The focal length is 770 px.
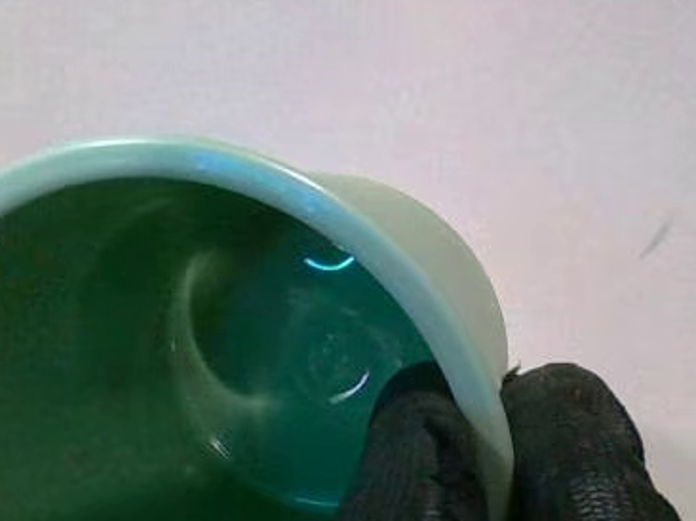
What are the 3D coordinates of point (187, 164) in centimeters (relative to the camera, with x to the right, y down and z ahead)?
(-1.6, -0.9, 8.1)

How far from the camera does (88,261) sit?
12.9 centimetres

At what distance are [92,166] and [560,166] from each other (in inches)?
9.61

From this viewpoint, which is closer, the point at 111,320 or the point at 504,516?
the point at 504,516

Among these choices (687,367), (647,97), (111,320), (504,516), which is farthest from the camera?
(647,97)

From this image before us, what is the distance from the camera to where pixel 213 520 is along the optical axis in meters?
0.15

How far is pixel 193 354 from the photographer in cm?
16.1

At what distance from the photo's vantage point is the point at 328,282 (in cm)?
15.8

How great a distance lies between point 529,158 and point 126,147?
239 mm

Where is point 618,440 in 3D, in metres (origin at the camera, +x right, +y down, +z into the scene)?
(0.025, 0.017, 0.070)

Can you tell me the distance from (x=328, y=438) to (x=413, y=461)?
0.10 metres

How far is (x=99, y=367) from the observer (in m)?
0.14

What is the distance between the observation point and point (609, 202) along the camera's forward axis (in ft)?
0.95

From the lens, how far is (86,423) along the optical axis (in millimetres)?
138

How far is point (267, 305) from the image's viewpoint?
0.16 m

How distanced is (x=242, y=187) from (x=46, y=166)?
2.2 cm

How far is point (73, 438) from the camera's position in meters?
0.13

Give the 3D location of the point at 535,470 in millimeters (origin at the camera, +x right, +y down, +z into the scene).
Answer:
(17, 19, 69)

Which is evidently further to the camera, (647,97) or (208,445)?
(647,97)

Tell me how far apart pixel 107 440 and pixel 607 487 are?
0.10 meters

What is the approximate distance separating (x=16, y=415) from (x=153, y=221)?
1.48 inches

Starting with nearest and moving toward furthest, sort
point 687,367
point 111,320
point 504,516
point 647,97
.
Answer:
1. point 504,516
2. point 111,320
3. point 687,367
4. point 647,97
